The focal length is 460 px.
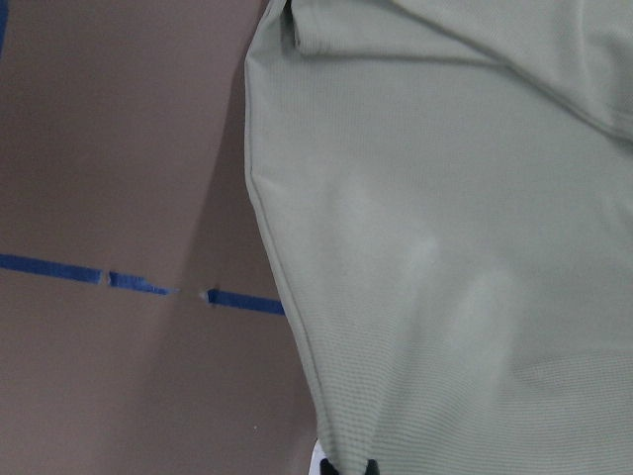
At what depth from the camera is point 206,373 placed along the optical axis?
1.077ft

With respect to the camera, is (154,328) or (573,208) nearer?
(154,328)

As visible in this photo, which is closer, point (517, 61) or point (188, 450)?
point (188, 450)

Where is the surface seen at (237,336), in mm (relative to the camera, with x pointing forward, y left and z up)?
(330, 57, -69)

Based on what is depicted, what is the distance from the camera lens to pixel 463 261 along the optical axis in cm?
35.3

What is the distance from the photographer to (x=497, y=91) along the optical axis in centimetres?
35.3

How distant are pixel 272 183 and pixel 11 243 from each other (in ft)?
0.58

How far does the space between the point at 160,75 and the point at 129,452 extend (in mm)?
263

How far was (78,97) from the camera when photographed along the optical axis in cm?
30.7

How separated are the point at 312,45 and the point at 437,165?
0.417 ft

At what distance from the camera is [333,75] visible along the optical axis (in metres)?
0.33

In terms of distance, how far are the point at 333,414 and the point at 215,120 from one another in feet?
0.76

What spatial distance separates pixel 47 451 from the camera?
0.31 meters

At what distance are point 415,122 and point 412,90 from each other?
0.02 meters

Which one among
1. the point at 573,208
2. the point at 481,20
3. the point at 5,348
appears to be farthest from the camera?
the point at 573,208

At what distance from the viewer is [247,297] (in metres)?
0.33

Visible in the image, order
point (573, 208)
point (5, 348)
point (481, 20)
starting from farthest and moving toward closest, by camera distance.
point (573, 208)
point (481, 20)
point (5, 348)

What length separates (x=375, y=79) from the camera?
1.105 ft

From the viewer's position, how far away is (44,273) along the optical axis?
0.31 metres

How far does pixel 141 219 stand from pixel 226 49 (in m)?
0.13

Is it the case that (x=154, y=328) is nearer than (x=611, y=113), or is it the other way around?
(x=154, y=328)

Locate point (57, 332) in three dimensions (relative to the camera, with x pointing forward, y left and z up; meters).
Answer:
(0.311, 0.175, -0.063)

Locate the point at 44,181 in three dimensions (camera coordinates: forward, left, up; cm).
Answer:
(30.7, 18.2, 3.9)
